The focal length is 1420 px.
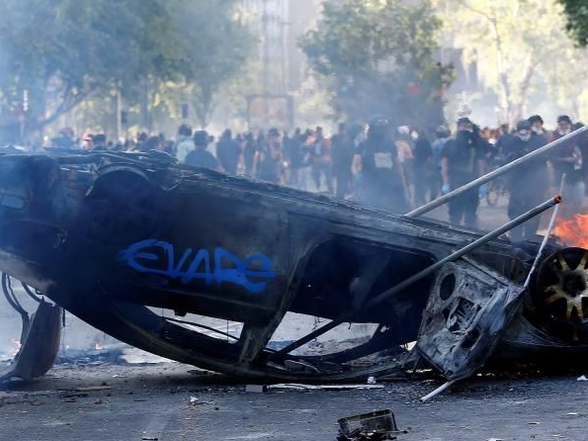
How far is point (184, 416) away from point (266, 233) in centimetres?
151

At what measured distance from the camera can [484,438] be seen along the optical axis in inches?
298

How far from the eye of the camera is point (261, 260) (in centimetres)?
951

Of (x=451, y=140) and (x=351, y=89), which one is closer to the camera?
(x=451, y=140)

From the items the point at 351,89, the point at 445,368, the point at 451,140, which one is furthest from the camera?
the point at 351,89

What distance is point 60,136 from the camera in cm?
3797

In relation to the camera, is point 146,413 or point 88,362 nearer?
point 146,413

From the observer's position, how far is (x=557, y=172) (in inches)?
839

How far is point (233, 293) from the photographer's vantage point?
954cm

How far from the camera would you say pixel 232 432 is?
7989 mm

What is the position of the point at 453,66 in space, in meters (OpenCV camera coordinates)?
(6.37, -6.15, 56.97)

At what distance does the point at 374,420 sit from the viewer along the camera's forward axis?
7497 millimetres

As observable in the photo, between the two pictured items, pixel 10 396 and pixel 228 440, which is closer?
pixel 228 440

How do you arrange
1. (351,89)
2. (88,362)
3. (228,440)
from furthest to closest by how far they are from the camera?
(351,89) > (88,362) > (228,440)

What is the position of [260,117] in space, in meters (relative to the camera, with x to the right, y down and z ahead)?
(-1.85, -5.68, 78.53)

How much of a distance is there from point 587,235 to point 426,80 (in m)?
46.7

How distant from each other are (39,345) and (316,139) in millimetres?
28508

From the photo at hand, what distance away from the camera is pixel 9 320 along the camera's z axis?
13.8 metres

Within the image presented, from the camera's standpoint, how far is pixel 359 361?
1034 centimetres

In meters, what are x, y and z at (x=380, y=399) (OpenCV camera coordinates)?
(0.55, 1.14, 9.02)

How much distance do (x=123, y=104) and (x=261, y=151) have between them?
44.9 m

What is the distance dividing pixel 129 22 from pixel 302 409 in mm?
41789

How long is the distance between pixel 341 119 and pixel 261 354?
51.5 metres
